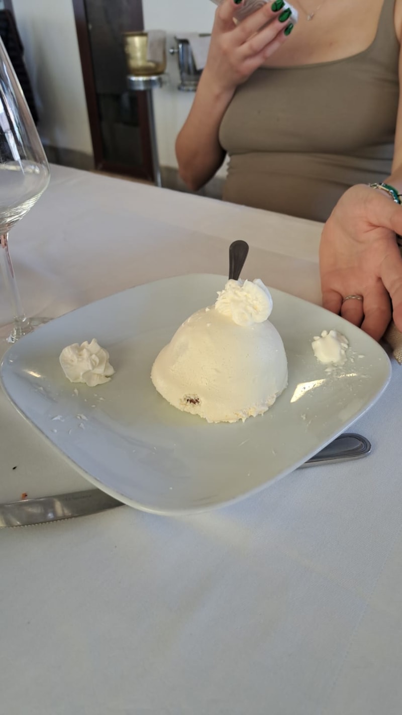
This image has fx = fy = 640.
Is the distance from the camera to the spot at pixel x=191, y=393 greater than the distance to the spot at pixel x=193, y=536?
Yes.

Give the 3D distance separating the whipped cream swirl on top at x=244, y=302 and the spot at pixel x=191, y=393. Tell me briefly.
Estimated: 7.6 cm.

Can you measure the spot at pixel x=193, y=536 to the spot at pixel x=105, y=513? Tell me briefly.
My estimate is 5.6 cm.

Give me the range from the camera to the spot at pixel x=371, y=455. Tell me briefly.
The spot at pixel x=371, y=455 sits about 42.0 cm away.

What depth would a depth sensor at the camera report for the whipped cream swirl on top at x=244, y=302? Tell me briefly.
Somewhere near 46.0 cm.

what is distance of the spot at pixel x=105, y=513 to the camera
Tell me briefly.
Estimated at 38.9 cm.

